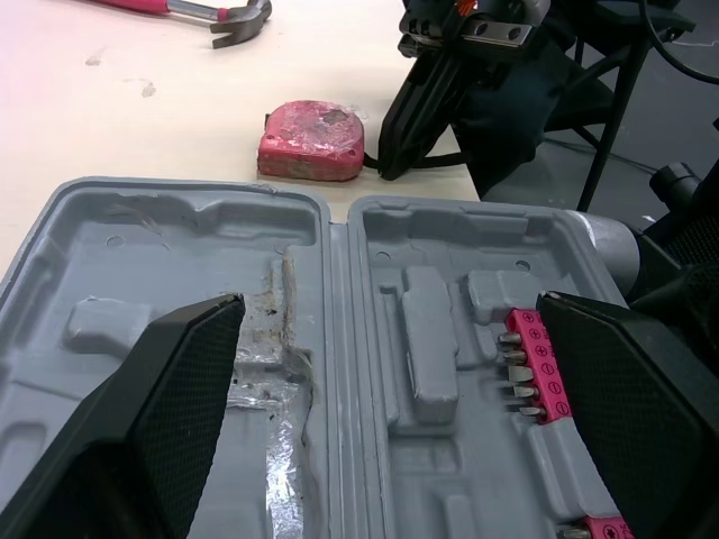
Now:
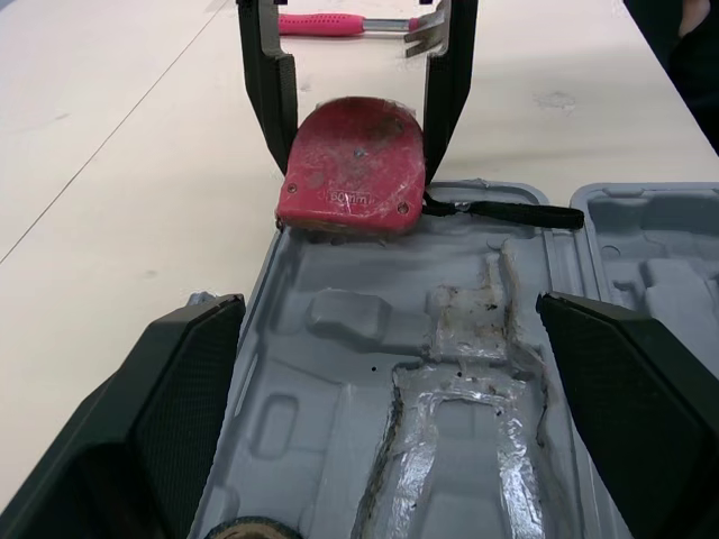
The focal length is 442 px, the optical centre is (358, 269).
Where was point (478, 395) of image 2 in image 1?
[252, 401]
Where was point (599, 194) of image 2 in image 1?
[373, 206]
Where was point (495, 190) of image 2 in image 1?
[282, 196]
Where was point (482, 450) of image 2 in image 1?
[251, 456]
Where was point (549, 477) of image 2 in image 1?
[310, 473]
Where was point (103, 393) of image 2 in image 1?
on the gripper
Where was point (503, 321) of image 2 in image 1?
[281, 326]
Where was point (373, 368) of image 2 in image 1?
hidden
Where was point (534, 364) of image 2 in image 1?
[304, 367]
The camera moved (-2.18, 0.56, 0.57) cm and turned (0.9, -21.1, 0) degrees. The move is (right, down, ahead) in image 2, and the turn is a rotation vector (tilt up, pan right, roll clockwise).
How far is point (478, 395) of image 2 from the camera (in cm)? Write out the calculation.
Match in image 1: (252, 401)
Lens distortion: small
Corrected for the turn = (252, 401) rotated by (-0.9, 21.1, 0) degrees = (417, 406)
Shift in x = 417 - 478 = -61 px
Pixels from centre = 417 - 358 = 59 px
Depth = (focal length × move right - pixels from centre × move ahead) / shift = (442 × (-2.18) - 59 × 0.57) / (-61) = (-963.56 - 33.63) / (-61) = -997.19 / (-61) = 16.3 cm
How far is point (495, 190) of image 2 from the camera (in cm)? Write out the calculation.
Match in image 1: (282, 196)
Lens distortion: small
Corrected for the turn = (282, 196) rotated by (-0.9, 21.1, 0) degrees = (447, 203)
Shift in x = 447 - 495 = -48 px
Pixels from centre = 447 - 358 = 89 px
Depth = (focal length × move right - pixels from centre × move ahead) / shift = (442 × (-2.18) - 89 × 0.57) / (-48) = (-963.56 - 50.73) / (-48) = -1014.29 / (-48) = 21.1 cm
